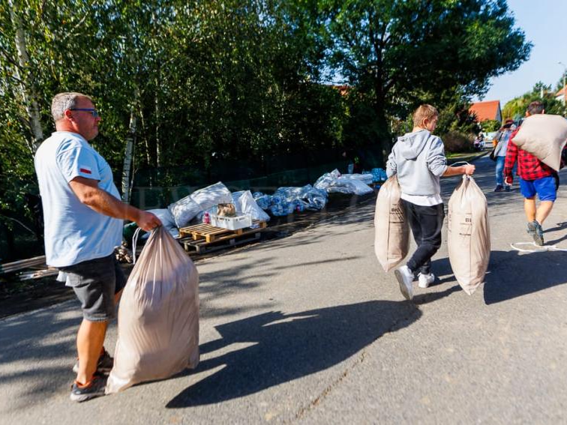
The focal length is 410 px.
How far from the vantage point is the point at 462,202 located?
3.57 meters

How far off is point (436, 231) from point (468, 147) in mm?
31996

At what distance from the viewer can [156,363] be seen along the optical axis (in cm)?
238

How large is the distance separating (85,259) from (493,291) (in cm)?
343

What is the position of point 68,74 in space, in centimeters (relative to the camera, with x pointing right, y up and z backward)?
(-324, 208, -620)

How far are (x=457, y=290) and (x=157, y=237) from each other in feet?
9.28

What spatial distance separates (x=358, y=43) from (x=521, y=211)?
36.7 feet

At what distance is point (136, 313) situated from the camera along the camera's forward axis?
234 cm

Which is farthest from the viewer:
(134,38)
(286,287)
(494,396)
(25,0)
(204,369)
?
(134,38)

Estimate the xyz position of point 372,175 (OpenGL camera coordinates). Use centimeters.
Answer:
(306, 129, -1431)

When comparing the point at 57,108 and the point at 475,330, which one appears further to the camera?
the point at 475,330

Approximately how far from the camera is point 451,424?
212cm

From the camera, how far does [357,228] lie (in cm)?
752

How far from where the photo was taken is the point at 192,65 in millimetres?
8173

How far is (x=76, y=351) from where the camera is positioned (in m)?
3.23

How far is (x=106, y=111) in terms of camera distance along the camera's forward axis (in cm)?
670

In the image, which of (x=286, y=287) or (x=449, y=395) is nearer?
(x=449, y=395)

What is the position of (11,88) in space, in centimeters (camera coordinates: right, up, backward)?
(-406, 186, -613)

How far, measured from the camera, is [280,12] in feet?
34.7

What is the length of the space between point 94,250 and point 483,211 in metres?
3.00

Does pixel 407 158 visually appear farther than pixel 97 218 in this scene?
Yes

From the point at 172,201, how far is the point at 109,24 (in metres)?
4.25

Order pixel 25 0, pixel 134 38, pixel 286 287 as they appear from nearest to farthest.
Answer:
pixel 286 287 < pixel 25 0 < pixel 134 38
